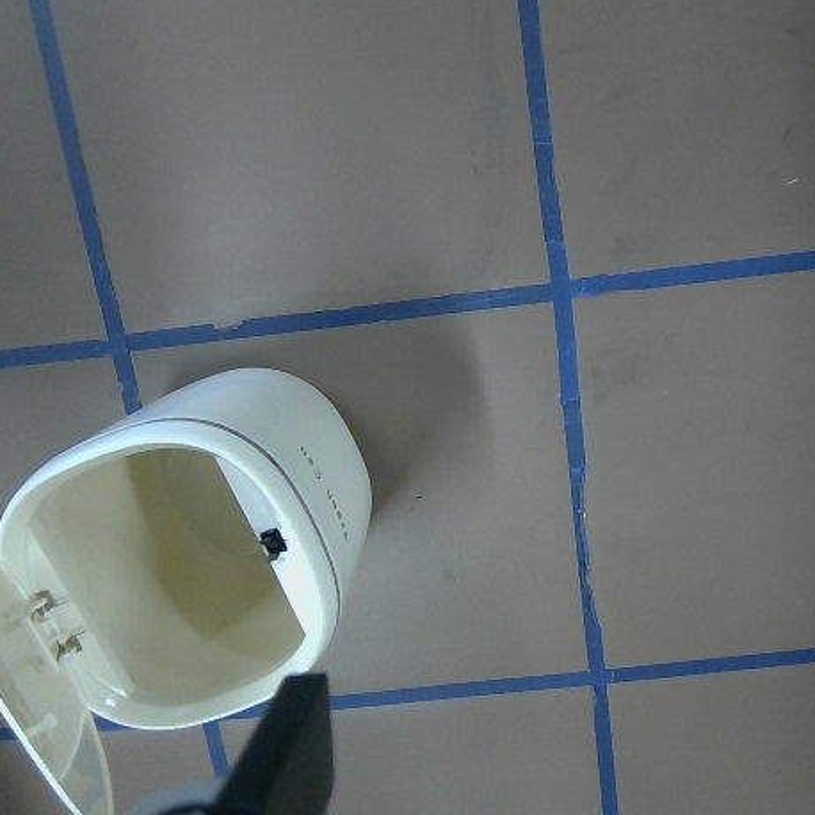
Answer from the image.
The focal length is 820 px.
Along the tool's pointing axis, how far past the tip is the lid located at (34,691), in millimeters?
150
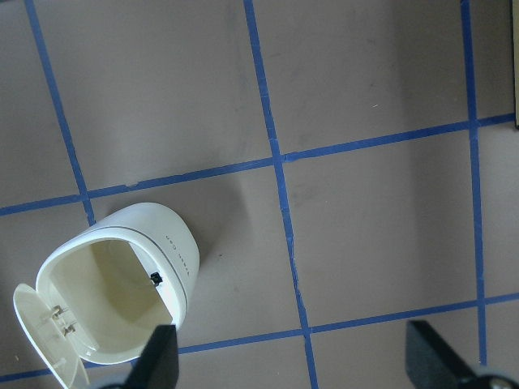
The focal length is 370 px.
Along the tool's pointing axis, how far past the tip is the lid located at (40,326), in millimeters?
163
